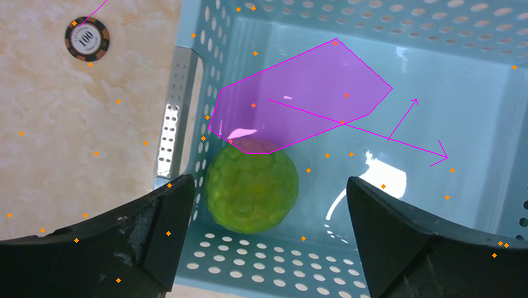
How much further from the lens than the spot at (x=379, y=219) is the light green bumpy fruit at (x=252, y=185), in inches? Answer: 3.2 inches
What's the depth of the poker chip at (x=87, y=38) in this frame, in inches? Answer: 9.5 inches
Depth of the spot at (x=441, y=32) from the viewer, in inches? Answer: 8.1 inches
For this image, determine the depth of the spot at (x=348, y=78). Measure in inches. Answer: 9.5 inches
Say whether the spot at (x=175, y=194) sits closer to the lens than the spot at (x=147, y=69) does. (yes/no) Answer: Yes
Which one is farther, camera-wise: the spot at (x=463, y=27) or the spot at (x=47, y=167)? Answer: The spot at (x=47, y=167)
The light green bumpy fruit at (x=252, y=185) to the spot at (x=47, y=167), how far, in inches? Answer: 8.1 inches
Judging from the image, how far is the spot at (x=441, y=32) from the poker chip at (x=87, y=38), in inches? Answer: 11.9 inches
